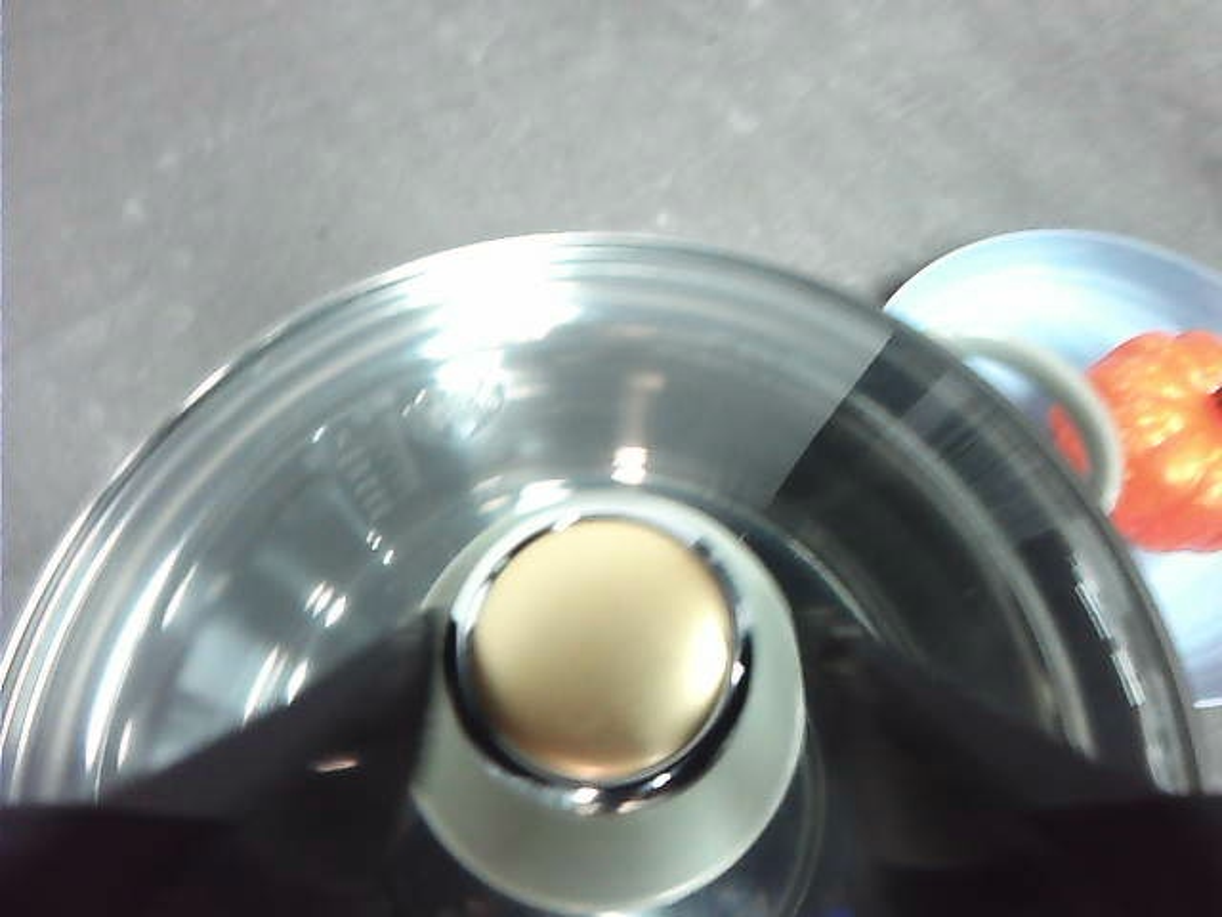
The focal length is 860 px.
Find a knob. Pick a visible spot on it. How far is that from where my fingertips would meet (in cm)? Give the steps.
Where the fingertips would meet: at (624, 634), depth ≈ 13.3 cm
Knob: at (600, 652), depth ≈ 12.4 cm
Ahead = object depth - fingertip depth = 12.4 - 13.3 = -0.9 cm
Right of the fingertips ≈ -0.3 cm
Down from the fingertips ≈ 0.1 cm
Distance = √(ahead² + right² + down²) = √((-0.9)² + (-0.3)² + 0.1²) = 1.0 cm
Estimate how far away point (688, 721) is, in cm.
11.8
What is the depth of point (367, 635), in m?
0.23
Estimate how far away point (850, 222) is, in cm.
40.4
